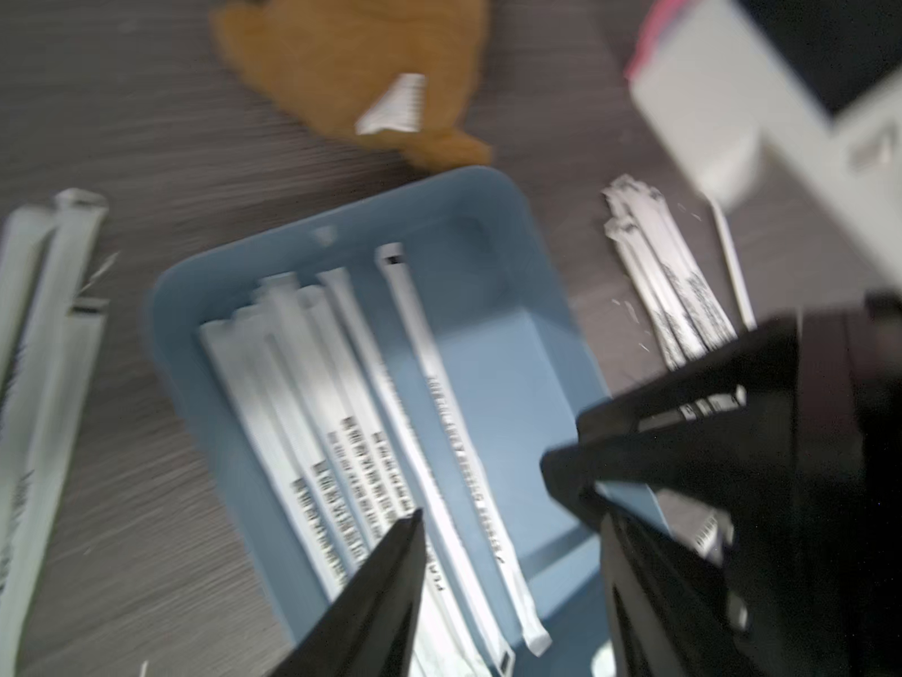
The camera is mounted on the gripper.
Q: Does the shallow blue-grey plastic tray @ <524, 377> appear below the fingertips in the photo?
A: No
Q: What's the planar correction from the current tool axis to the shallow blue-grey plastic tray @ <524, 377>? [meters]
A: 0.013 meters to the right, then 0.050 meters down
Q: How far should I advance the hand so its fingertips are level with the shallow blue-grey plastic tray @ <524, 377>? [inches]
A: Approximately 5.7 inches
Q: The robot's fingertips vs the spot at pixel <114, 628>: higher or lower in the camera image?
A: Higher
